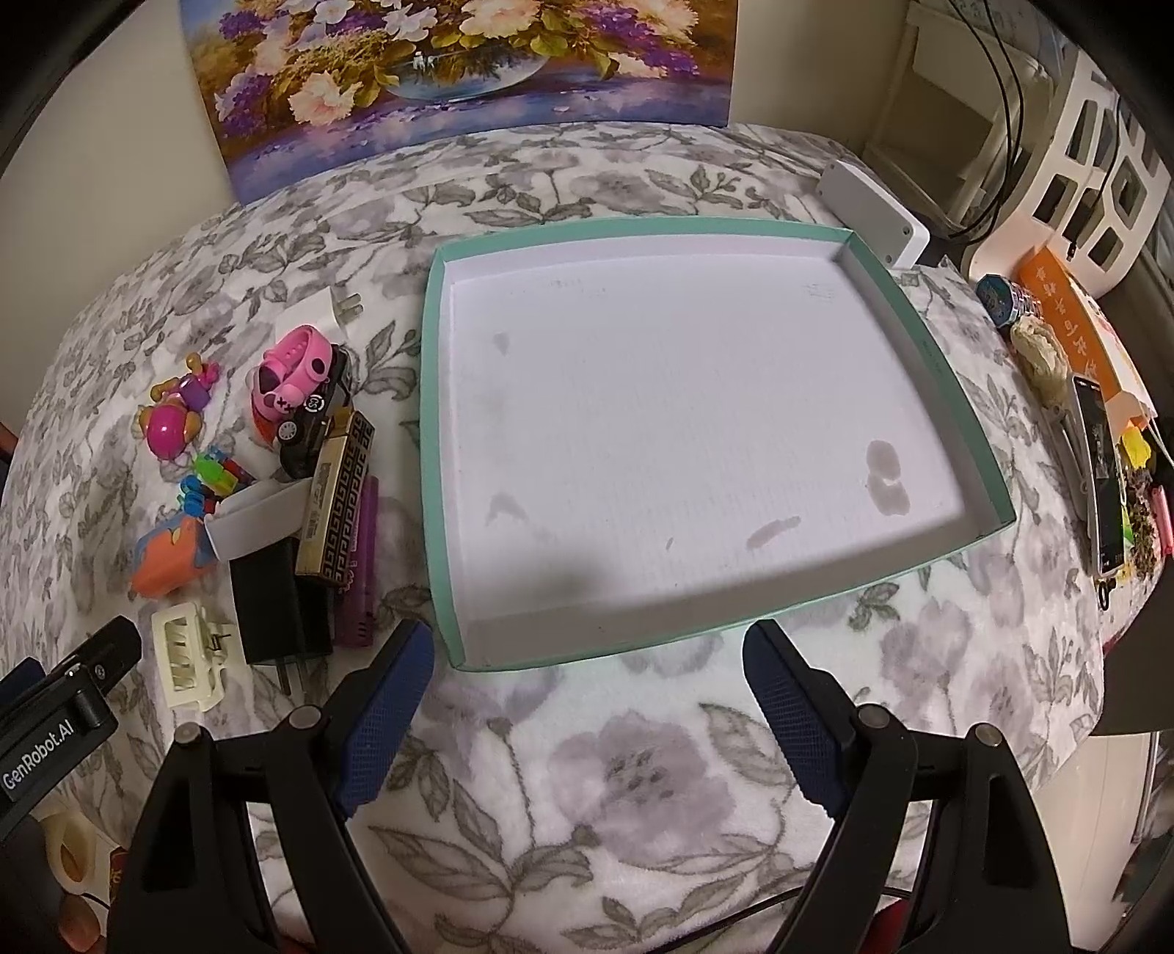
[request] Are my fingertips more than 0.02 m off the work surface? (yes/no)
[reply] yes
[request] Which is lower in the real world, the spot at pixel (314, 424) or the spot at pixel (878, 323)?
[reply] It's the spot at pixel (878, 323).
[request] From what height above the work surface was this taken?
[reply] It's 0.184 m up.
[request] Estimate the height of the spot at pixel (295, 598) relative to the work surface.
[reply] It's 0.025 m up.
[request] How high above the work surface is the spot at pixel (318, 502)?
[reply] Its height is 0.028 m.
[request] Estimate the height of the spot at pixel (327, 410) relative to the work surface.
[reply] It's 0.022 m up.
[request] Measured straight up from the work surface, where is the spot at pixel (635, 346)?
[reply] Its height is 0.000 m.
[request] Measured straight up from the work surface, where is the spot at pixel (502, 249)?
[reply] It's 0.019 m up.
